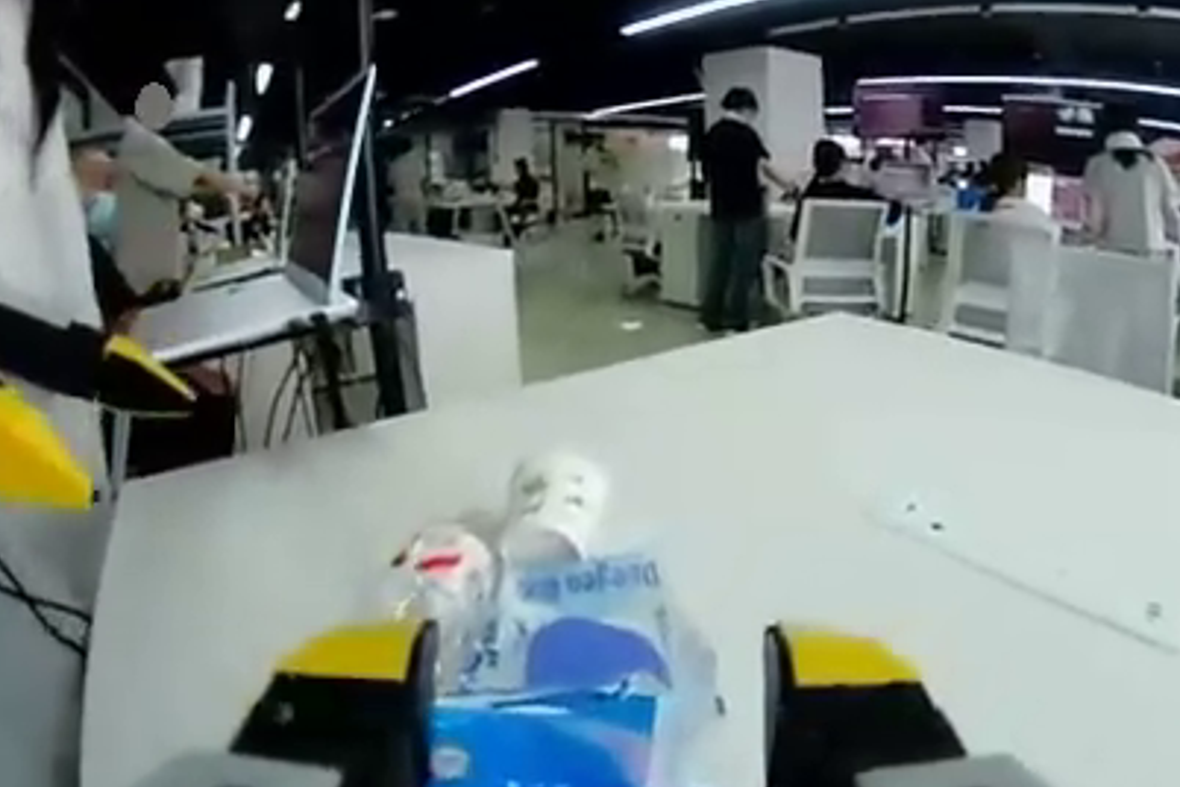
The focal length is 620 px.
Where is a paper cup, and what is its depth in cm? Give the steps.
Location: (559, 488)
Edges: (508, 502), (598, 516)
Size in the image = √((598 − 508)² + (516 − 502)²) = 91 px
True size ≈ 6.1 cm
Depth = focal length × true size / size in the image = 620 × 6.1 / 91 = 41.6 cm
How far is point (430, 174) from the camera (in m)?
5.505
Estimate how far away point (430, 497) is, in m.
0.520
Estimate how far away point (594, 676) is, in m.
0.288
